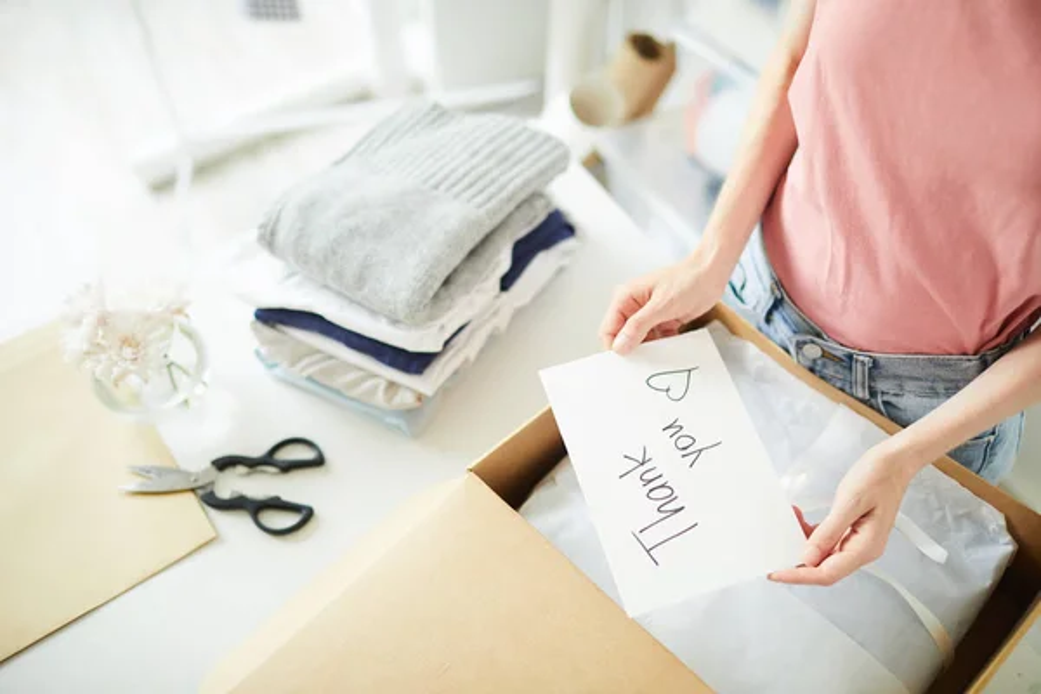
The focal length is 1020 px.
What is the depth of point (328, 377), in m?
0.983
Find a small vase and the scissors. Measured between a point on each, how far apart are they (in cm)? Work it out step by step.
Small vase: pixel (162, 379), depth ≈ 97.8 cm
Scissors: pixel (236, 500), depth ≈ 92.5 cm
Difference across the image ≈ 13.9 cm
Depth difference = 97.8 - 92.5 = 5.3 cm
Total distance = √(difference across the image² + depth difference²) = √(13.9² + 5.3²) = 14.9 cm
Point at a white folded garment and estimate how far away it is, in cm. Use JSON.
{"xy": [360, 320], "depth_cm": 94.6}
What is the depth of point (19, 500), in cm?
92.2
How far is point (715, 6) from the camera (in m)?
1.286
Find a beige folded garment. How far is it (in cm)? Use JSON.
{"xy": [332, 370], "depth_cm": 98.5}
